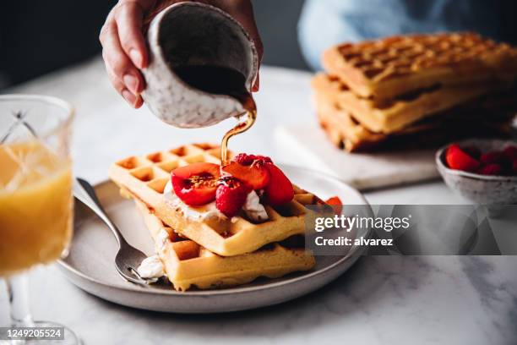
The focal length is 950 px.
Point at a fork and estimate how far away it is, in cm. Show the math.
Position in the image: (124, 248)
Endpoints: (77, 178), (144, 284)
Apparent size = sqrt((144 - 77)^2 + (284 - 178)^2) = 125 px
Real size ≈ 10.1 cm
Distance = focal length * real size / apparent size = 950 * 10.1 / 125 = 76.8 cm
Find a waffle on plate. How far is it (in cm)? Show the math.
Position in the image: (214, 265)
Endpoints: (157, 250), (309, 269)
Apparent size = sqrt((309 - 157)^2 + (269 - 250)^2) = 153 px
Real size ≈ 11.8 cm
Distance = focal length * real size / apparent size = 950 * 11.8 / 153 = 73.3 cm
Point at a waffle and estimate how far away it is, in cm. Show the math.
Position in the image: (210, 230)
Endpoints: (111, 167), (302, 233)
Apparent size = sqrt((302 - 111)^2 + (233 - 167)^2) = 202 px
Real size ≈ 16.3 cm
Distance = focal length * real size / apparent size = 950 * 16.3 / 202 = 76.7 cm
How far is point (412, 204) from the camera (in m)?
0.923
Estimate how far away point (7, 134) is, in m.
0.713
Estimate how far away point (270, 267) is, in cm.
73.8
